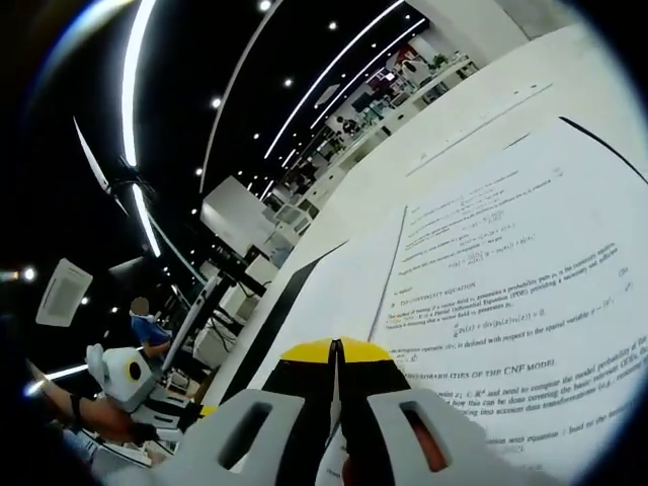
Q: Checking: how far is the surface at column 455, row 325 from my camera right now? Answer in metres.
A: 0.086 metres
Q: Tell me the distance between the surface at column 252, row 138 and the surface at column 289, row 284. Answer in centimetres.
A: 488.1 centimetres
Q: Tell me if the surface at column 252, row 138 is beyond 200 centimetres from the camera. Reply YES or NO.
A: YES
